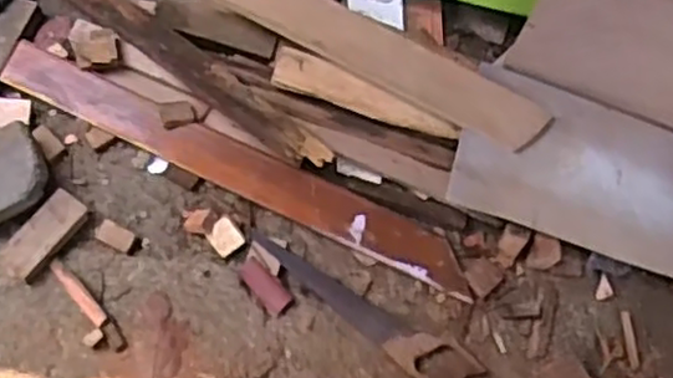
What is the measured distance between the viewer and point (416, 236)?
146.5 centimetres

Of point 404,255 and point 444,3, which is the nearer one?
point 404,255

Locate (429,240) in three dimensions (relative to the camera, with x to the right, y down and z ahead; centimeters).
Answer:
(15.2, 8.6, 146.4)

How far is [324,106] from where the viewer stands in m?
1.49

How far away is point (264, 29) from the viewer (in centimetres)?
147.8

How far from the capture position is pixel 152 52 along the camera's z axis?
145.6 centimetres

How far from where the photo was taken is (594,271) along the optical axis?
4.842 ft

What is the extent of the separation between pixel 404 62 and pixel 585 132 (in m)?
0.32

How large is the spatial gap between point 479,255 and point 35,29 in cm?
89.2

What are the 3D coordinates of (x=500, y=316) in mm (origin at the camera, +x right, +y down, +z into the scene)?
(262, 206, 1439)

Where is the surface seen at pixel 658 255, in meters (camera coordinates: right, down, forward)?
(0.528, 0.109, 1.496)

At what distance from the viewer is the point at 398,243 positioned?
1.45 m

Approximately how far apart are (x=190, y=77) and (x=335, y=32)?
0.26 meters

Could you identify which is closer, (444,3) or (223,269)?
(223,269)

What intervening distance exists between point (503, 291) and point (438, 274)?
10.7cm

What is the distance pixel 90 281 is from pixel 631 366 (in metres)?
0.89

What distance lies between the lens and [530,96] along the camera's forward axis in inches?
58.44

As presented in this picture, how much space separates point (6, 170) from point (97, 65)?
0.26 m

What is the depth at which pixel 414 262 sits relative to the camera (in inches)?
57.18

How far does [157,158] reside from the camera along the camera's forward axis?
1459 mm

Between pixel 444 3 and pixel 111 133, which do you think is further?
pixel 444 3
